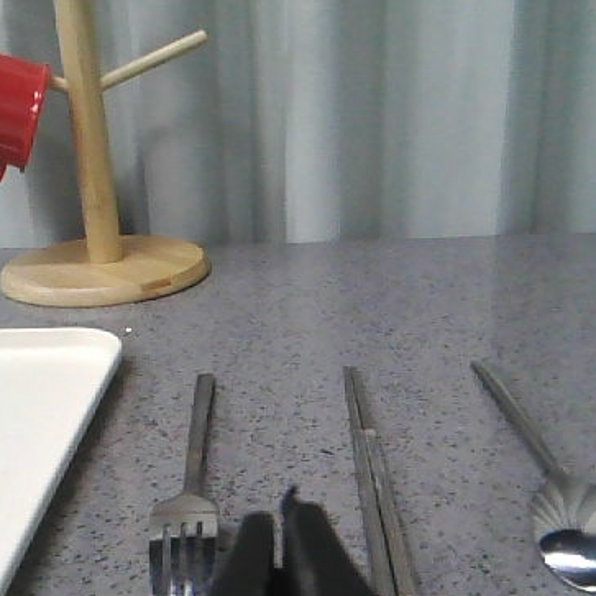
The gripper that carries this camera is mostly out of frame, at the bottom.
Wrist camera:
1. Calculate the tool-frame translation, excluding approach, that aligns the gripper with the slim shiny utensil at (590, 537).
10.3 cm right; 8.4 cm down
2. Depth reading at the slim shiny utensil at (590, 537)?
~27.1 cm
